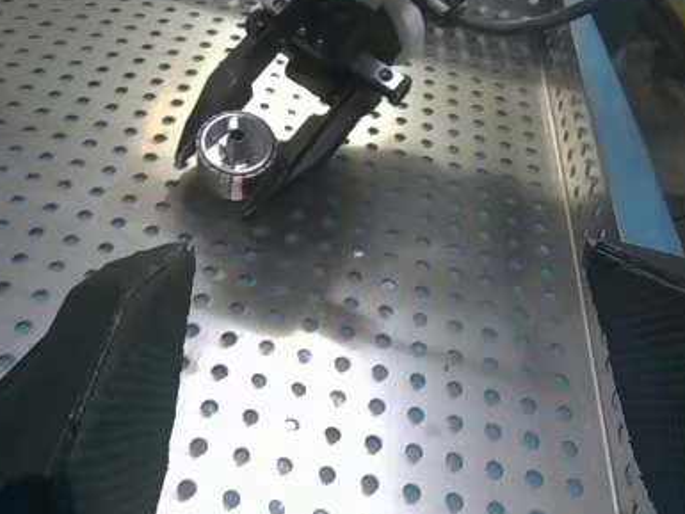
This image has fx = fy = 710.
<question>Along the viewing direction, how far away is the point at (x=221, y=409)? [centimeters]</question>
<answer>Looks like 24.4 centimeters.</answer>
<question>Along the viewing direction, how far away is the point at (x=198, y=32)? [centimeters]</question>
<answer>Looks like 39.3 centimeters.</answer>
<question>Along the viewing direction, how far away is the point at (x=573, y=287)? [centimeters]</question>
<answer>Looks like 31.6 centimeters.</answer>
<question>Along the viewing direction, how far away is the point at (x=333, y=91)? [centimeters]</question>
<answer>Looks like 32.4 centimeters.</answer>
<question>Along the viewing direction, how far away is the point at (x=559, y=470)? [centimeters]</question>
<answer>Looks like 25.2 centimeters.</answer>
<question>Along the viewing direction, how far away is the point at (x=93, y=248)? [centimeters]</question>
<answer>Looks like 27.8 centimeters.</answer>
